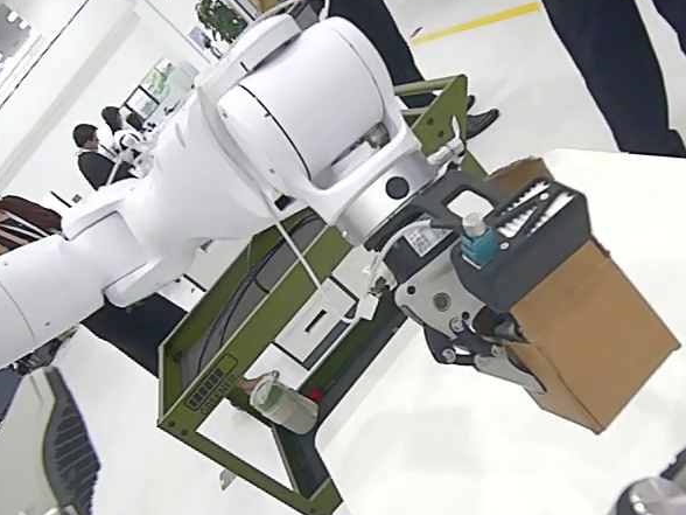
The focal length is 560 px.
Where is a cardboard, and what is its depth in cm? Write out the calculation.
Position in the image: (597, 342)
Opposite edges: (541, 382), (640, 296)
Span in the image = √((640 - 541)² + (382 - 296)²) = 131 px
True span ≈ 8.6 cm
Depth = focal length × true span / span in the image = 560 × 8.6 / 131 = 36.8 cm
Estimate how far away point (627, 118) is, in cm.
128.1
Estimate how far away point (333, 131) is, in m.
0.338
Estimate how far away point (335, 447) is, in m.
0.854
